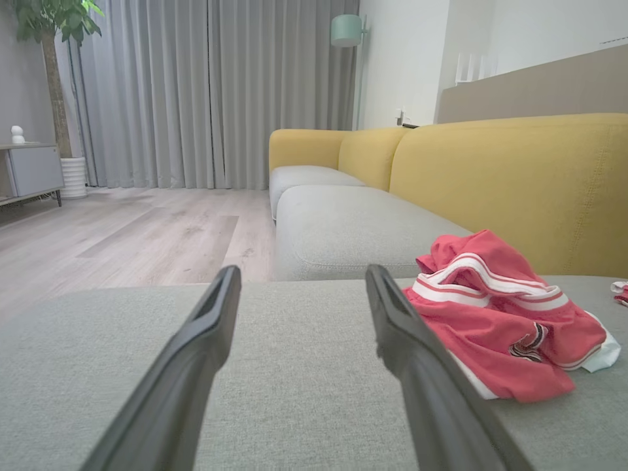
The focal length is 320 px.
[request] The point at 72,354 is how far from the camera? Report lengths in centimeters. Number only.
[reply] 29.2
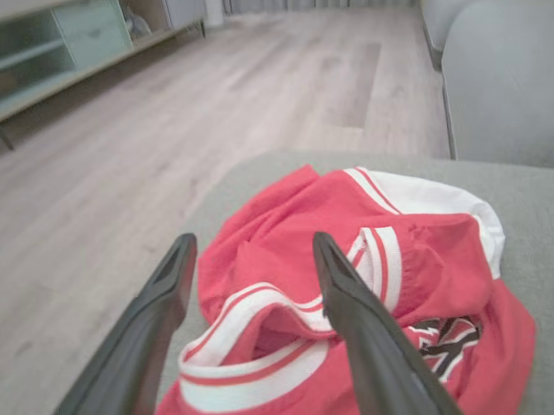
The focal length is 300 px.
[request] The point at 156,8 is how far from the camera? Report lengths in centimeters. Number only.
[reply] 204.3
